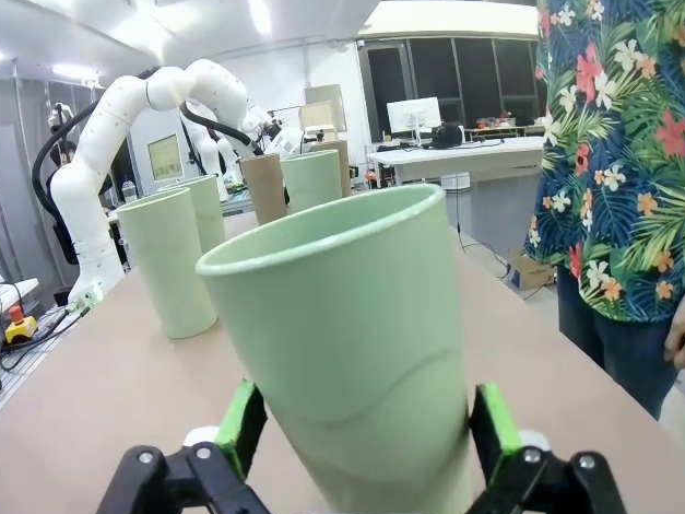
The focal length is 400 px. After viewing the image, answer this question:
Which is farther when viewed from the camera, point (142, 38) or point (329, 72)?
point (329, 72)

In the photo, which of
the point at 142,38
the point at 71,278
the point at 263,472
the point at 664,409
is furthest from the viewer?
the point at 71,278

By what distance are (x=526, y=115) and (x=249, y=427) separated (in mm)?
7466

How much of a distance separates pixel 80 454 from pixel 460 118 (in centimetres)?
686.6

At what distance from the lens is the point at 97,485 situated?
0.214 meters

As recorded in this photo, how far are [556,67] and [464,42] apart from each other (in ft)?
21.092

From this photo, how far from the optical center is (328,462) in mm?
104

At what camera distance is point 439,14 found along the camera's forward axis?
5.206 metres

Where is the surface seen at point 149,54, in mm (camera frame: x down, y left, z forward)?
(-2735, 2577, 4292)

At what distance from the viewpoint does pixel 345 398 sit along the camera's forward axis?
0.295 ft

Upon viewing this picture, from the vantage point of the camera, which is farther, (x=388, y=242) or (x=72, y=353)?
(x=72, y=353)

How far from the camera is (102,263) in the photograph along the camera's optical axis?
856 millimetres

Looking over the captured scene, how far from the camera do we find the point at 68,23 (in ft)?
8.565

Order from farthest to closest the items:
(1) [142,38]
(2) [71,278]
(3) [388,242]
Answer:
1. (2) [71,278]
2. (1) [142,38]
3. (3) [388,242]

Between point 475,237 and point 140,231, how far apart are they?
340.7 cm

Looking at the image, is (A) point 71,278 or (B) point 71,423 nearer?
(B) point 71,423

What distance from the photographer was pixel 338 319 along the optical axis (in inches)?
3.23

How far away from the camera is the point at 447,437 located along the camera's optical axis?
0.104 metres

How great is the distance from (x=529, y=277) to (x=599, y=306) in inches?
74.11

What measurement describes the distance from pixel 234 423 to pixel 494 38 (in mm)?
7278

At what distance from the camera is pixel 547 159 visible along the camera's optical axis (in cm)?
54.1

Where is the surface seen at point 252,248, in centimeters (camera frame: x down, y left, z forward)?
(-0.3, 3.1, 13.3)

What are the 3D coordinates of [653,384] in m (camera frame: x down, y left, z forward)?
(0.196, -0.493, 0.452)
